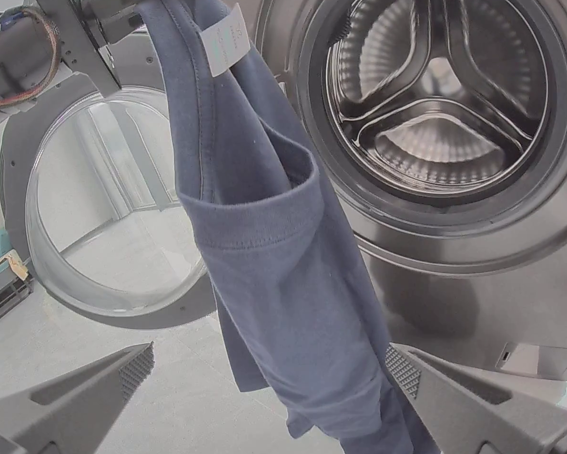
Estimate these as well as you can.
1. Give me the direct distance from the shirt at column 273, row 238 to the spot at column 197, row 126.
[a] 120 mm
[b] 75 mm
[b]
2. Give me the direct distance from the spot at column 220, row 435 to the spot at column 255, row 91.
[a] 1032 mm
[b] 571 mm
[b]
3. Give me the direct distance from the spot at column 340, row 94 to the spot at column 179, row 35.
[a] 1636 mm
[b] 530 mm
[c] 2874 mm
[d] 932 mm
[b]
